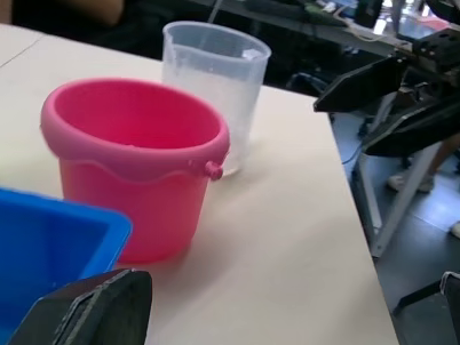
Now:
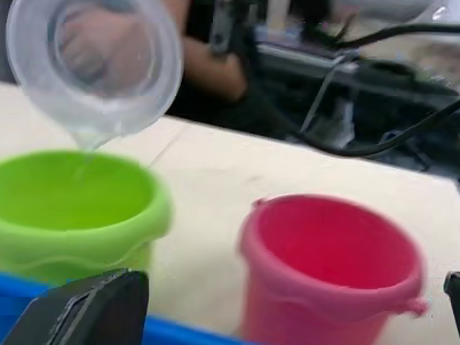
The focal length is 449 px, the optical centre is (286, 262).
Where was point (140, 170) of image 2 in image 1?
out of view
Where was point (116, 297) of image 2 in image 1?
on the gripper
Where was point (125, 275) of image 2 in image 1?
on the gripper
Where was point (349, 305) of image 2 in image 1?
[141, 165]
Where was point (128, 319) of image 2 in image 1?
on the gripper
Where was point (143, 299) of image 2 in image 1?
on the gripper
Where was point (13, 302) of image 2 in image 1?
out of view
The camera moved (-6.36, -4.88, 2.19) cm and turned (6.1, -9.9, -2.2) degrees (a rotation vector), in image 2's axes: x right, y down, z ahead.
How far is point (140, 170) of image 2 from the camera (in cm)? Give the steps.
Same point in image 1: out of view, so can't triangulate
Depth ≈ 28.2 cm
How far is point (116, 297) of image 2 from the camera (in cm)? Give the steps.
Same point in image 1: it moves with the camera, so can't triangulate
Depth ≈ 7.5 cm
